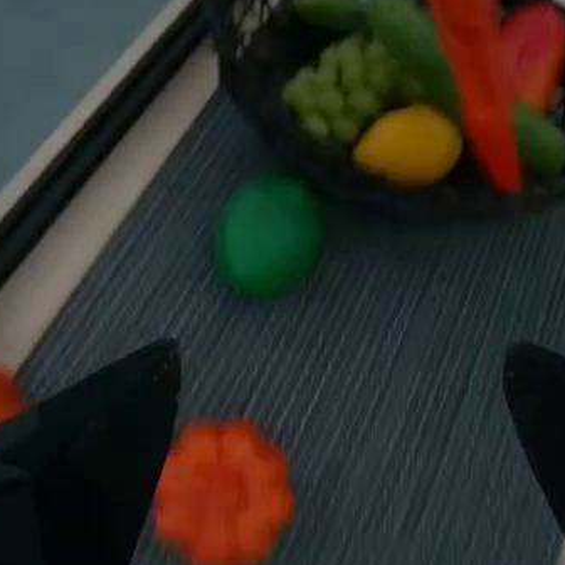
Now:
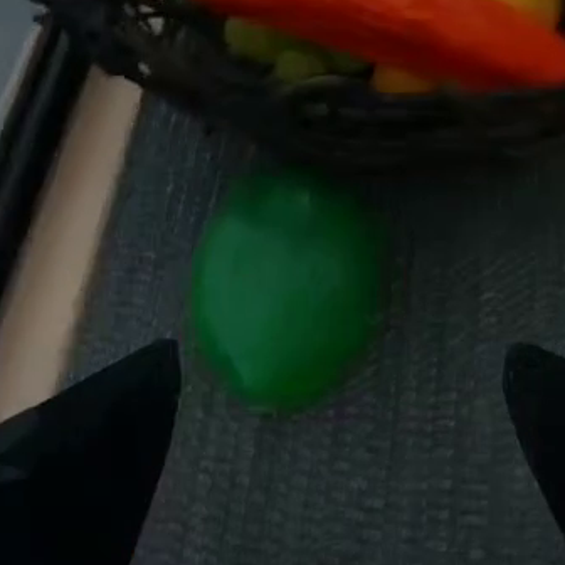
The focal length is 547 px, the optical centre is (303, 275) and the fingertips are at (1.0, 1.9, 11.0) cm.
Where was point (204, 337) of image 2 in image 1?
[221, 242]
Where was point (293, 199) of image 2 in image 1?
[291, 193]
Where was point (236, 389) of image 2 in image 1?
[228, 272]
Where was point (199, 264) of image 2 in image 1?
[231, 204]
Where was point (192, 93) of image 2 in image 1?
[263, 124]
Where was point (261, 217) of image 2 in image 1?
[273, 195]
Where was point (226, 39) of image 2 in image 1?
[283, 98]
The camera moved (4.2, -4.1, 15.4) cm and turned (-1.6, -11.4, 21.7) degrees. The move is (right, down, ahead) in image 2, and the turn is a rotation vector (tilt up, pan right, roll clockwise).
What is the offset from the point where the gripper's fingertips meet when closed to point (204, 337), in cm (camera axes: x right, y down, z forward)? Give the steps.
Match in image 1: (221, 242)
Lens distortion: small
Corrected for the turn = (221, 242) rotated by (1.6, 11.4, -21.7) degrees = (319, 239)
Disparity in x = 319 - 204 = 115 px
Pixels from centre = 319 - 303 = 16 px
Depth = (focal length · move right - pixels from centre · move ahead) / disparity = (547 · 4.2 - 16 · 15.4) / 115 = (2297.4 - 246.4) / 115 = 2051 / 115 = 17.8 cm
Right of the camera = (x - centre x) · depth / focal length = (204 - 303) · 17.8 / 547 = -3.2 cm
Down from the camera = (y - centre y) · depth / focal length = (337 - 275) · 17.8 / 547 = 2.0 cm
From the fingertips = (right, down, depth) - fingertips = (-3.2, 2.0, 17.8) - (1.0, 1.9, 11.0) = (-4.2, 0.1, 6.8) cm
If I closed now, would that point be between the fingertips? no
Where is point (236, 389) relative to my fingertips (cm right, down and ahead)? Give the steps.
Match in image 1: (228, 272)
Lens distortion: small
Corrected for the turn = (228, 272) rotated by (1.6, 11.4, -21.7) degrees = (336, 265)
Disparity in y = 265 - 389 = -124 px
Pixels from centre = 265 - 275 = -10 px
Depth = (focal length · move down - pixels from centre · move ahead) / disparity = (547 · (-4.1) - (-10) · 15.4) / (-124) = (-2242.7 - (-154)) / (-124) = -2088.7 / (-124) = 16.8 cm
Right of the camera = (x - centre x) · depth / focal length = (236 - 303) · 16.8 / 547 = -2.1 cm
Down from the camera = (y - centre y) · depth / focal length = (389 - 275) · 16.8 / 547 = 3.5 cm
From the fingertips = (right, down, depth) - fingertips = (-2.1, 3.5, 16.8) - (1.0, 1.9, 11.0) = (-3.1, 1.6, 5.8) cm
If I closed now, would that point be between the fingertips? no
